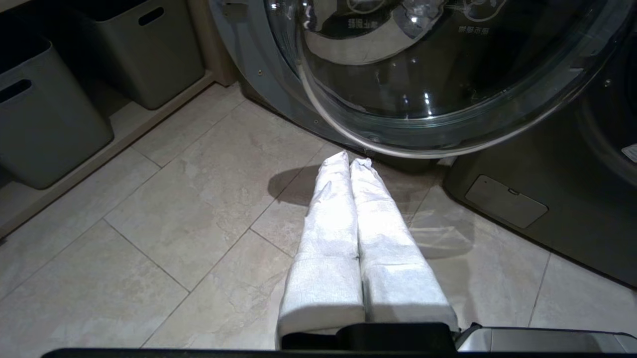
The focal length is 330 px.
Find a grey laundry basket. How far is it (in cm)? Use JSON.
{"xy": [138, 34], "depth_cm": 92.6}
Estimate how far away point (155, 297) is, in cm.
83.7
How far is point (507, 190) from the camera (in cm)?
81.4
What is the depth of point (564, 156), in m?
0.66
